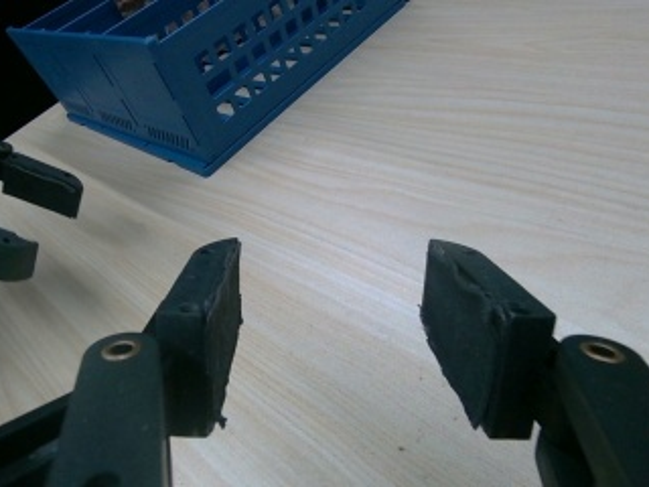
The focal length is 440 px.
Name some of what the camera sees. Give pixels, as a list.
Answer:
- rack (209, 70)

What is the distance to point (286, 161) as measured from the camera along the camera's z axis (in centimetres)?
29.2

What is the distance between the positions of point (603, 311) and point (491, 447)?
7.0 cm

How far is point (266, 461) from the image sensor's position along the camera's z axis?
0.166 metres

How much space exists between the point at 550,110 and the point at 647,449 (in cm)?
25.0

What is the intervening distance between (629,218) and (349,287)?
126 mm

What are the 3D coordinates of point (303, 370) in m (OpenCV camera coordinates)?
(-0.009, 0.054, 0.188)

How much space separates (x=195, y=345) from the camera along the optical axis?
0.071 metres

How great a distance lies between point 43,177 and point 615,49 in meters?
0.348

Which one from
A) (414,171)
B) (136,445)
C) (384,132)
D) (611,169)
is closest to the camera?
(136,445)

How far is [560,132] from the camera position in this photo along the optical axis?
0.810 ft

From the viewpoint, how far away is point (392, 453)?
159mm

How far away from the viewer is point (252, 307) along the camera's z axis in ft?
0.713

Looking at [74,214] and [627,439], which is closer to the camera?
[627,439]

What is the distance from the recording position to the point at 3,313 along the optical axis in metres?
0.259

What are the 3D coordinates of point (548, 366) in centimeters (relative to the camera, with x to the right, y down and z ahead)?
(3.5, 1.9, 7.2)

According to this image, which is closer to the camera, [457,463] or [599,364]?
[599,364]

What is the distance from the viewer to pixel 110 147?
370 millimetres
